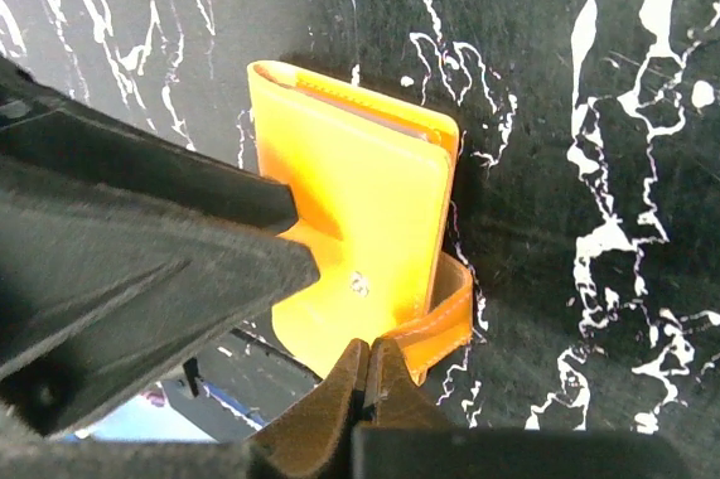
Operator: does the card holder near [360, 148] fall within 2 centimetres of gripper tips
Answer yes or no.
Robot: no
